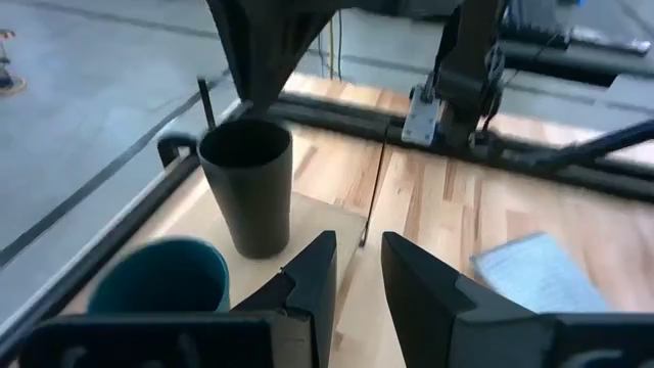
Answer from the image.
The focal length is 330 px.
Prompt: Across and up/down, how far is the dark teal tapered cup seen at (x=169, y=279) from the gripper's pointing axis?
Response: You'd move 132 millimeters left and 95 millimeters down.

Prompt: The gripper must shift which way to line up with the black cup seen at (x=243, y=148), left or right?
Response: Left, as far as I can tell.

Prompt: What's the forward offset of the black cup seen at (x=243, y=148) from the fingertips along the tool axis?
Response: It's 204 millimeters.

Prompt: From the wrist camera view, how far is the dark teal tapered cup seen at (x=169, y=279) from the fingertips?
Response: 197 millimeters from the fingertips.

